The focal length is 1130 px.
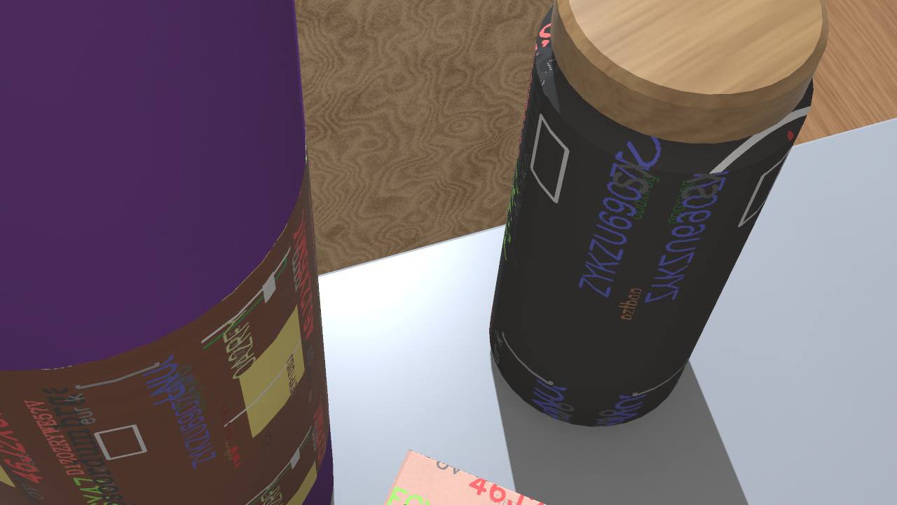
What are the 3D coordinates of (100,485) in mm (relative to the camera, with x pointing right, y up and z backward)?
(-68, -45, -221)

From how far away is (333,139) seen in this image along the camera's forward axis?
2.932 feet

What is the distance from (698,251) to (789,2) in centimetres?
6.0

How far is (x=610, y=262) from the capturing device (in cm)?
27.0

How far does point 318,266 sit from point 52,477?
82.1cm

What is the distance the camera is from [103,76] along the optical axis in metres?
0.135

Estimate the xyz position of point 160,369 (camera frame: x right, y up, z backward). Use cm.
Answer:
(-4.9, -2.0, -19.1)

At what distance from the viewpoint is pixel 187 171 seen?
6.24 inches

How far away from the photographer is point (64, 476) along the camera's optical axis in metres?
0.216

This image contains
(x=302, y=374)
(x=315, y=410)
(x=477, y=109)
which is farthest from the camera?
(x=477, y=109)

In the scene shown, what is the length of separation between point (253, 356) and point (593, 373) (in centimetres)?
13.0

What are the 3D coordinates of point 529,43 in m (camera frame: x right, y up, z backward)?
(0.063, 0.163, -0.882)

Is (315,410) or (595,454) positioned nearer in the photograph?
(315,410)

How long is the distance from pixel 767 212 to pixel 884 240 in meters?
0.041

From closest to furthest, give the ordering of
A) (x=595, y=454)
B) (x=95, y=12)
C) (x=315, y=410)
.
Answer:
(x=95, y=12) < (x=315, y=410) < (x=595, y=454)

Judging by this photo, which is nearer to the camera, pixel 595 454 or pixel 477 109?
pixel 595 454

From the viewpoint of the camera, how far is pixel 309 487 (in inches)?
11.41

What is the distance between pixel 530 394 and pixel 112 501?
0.146m

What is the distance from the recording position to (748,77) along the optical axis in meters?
0.227

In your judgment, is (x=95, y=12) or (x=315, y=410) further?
(x=315, y=410)

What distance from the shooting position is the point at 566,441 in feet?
1.137

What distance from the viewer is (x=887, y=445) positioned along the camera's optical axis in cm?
35.2

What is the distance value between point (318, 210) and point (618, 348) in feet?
2.243
